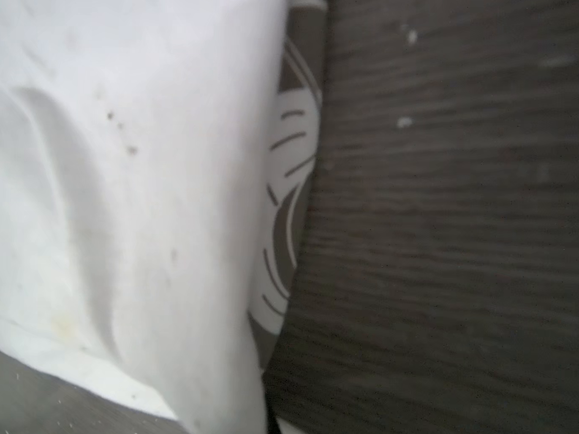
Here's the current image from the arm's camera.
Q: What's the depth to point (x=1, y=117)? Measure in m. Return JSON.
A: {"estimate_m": 0.071}
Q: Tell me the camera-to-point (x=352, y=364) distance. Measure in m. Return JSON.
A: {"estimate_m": 0.078}
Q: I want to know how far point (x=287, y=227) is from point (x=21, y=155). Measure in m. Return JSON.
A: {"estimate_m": 0.079}
